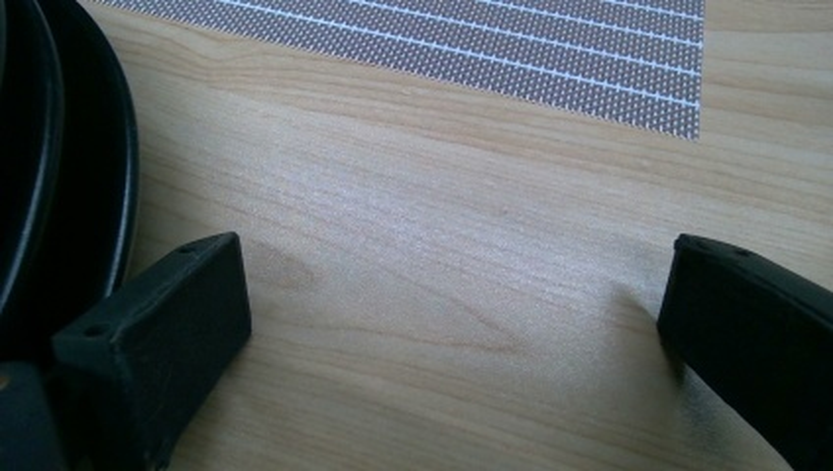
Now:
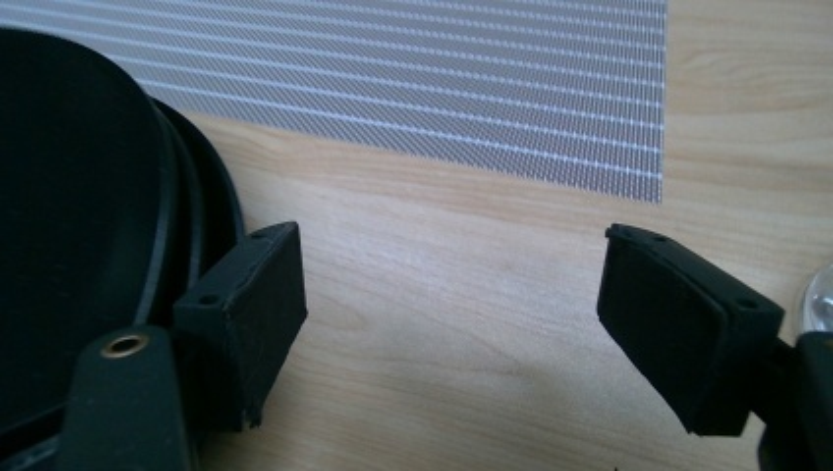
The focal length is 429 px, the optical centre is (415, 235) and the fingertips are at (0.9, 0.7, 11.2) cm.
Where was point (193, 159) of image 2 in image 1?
[62, 65]
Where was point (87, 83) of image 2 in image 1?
out of view
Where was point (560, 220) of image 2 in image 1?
[571, 155]
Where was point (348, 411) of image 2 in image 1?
[285, 397]
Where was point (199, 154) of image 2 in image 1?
[88, 55]
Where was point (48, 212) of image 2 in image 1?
out of view
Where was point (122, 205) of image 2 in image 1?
out of view
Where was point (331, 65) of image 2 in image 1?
out of view
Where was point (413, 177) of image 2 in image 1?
[385, 95]
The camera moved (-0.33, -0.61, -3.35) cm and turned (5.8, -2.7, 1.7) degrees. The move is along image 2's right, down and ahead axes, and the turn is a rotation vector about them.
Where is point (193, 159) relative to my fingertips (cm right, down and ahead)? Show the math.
In image 1: (62, 65)
Lens distortion: small
With the camera's turn undone = (62, 65) rotated by (-5.8, 2.7, -1.7) degrees = (101, 128)
Parallax in x = 101 - 193 = -92 px
Pixels from centre = 101 - 415 = -314 px
Depth = (focal length * move right - pixels from centre * move ahead) / parallax = (429 * (-0.33) - (-314) * (-3.35)) / (-92) = (-141.57 - 1051.9) / (-92) = -1193.47 / (-92) = 13.0 cm
Right of the camera = (x - centre x) * depth / focal length = (193 - 415) * 13.0 / 429 = -6.7 cm
Down from the camera = (y - centre y) * depth / focal length = (159 - 235) * 13.0 / 429 = -2.3 cm
Offset = (right, down, depth) - fingertips = (-6.7, -2.3, 13.0) - (0.9, 0.7, 11.2) = (-7.6, -3.0, 1.8) cm
If I closed now, would that point be between the fingertips? no
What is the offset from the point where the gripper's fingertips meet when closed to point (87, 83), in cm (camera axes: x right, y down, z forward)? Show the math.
In image 1: out of view, so can't triangulate
Depth by eye ~ 14.0 cm
Right of the camera = (x - centre x) * depth / focal length = (87 - 415) * 14.0 / 429 = -10.7 cm
Down from the camera = (y - centre y) * depth / focal length = (83 - 235) * 14.0 / 429 = -5.0 cm
Offset = (right, down, depth) - fingertips = (-10.7, -5.0, 14.0) - (0.9, 0.7, 11.2) = (-11.6, -5.7, 2.8) cm
If I closed now, would that point be between the fingertips? no
